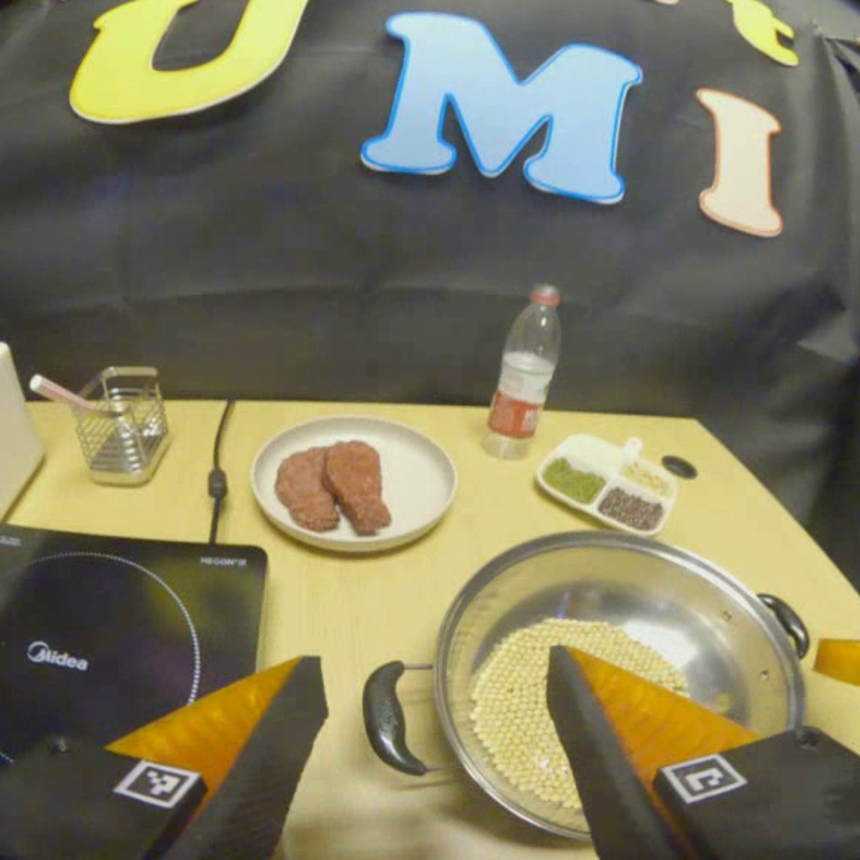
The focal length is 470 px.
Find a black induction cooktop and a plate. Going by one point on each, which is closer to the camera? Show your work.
Black induction cooktop: pixel (93, 628), depth: about 24.7 cm
Plate: pixel (416, 465), depth: about 52.2 cm
Compare the depths: 24.7 < 52.2
Answer: black induction cooktop
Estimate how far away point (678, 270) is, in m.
0.56
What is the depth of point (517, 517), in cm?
48.2
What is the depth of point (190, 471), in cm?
48.1
